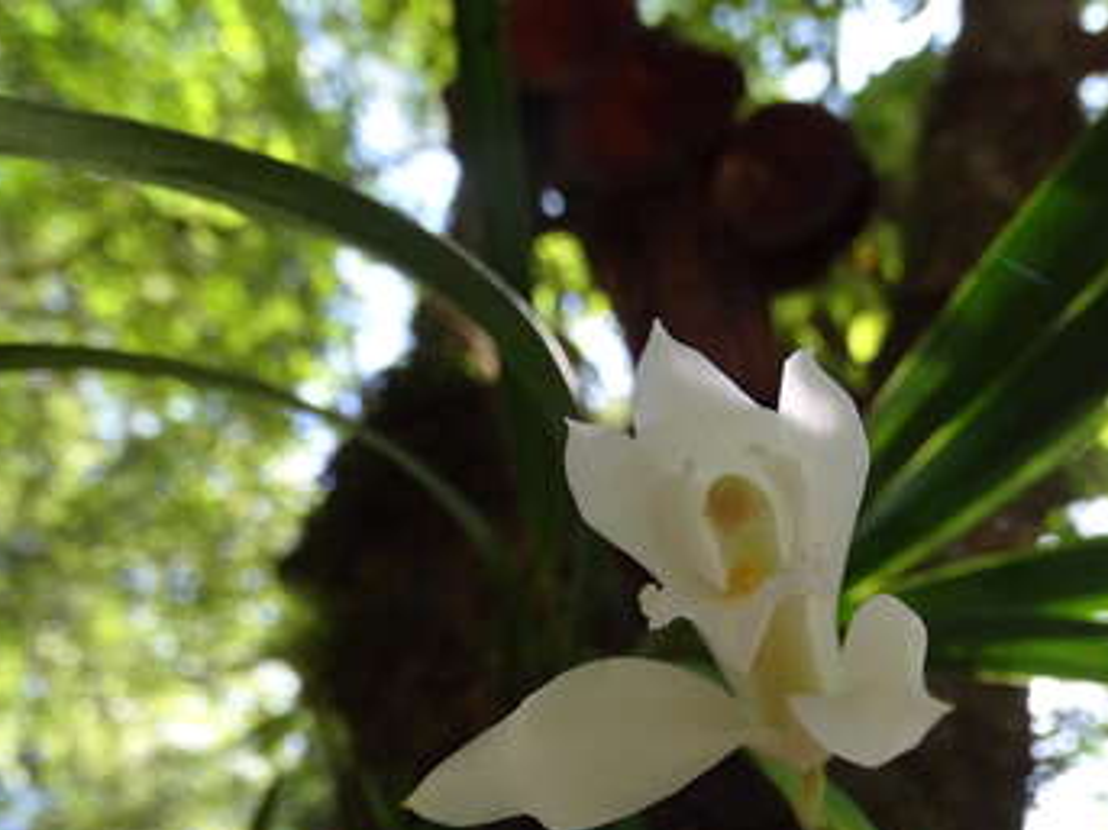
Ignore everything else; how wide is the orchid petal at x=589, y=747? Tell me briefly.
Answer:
The orchid petal at x=589, y=747: about 1.6 cm.
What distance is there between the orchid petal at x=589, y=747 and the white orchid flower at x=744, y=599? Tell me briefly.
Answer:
About 2.3 cm, straight-line.
